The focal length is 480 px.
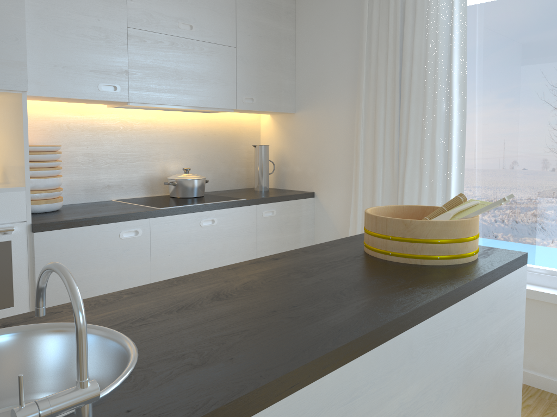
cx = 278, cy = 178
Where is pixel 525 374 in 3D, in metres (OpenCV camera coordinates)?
(1.35, 1.08, 2.64)

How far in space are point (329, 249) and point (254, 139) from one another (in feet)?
7.78

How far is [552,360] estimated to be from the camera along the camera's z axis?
2.55m

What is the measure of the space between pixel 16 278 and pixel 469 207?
1943 millimetres

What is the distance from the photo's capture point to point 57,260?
2.28 meters

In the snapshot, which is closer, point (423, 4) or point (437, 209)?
point (437, 209)

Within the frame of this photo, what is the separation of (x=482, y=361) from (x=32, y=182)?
7.26 feet

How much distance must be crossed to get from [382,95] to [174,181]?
1.47 metres

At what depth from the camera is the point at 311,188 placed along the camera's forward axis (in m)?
3.65

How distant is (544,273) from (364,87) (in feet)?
5.08

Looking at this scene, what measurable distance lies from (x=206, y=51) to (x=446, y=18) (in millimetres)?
1474

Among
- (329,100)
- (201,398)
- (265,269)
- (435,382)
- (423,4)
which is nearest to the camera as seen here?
(201,398)

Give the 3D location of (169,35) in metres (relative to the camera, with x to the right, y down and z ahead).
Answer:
(-0.65, -0.86, 2.89)

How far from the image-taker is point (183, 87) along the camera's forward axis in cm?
297

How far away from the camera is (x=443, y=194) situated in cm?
286

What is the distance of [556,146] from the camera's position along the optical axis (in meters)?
2.57

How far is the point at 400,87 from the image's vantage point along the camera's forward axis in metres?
3.02

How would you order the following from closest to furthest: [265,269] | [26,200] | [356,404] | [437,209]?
1. [356,404]
2. [265,269]
3. [437,209]
4. [26,200]

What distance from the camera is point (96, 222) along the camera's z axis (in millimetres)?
2409

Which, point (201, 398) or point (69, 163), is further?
point (69, 163)

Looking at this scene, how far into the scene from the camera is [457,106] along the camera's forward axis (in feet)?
9.14

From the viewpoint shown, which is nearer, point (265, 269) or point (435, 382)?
point (435, 382)

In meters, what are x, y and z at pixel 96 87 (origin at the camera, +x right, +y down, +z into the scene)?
(-0.98, -0.49, 2.58)
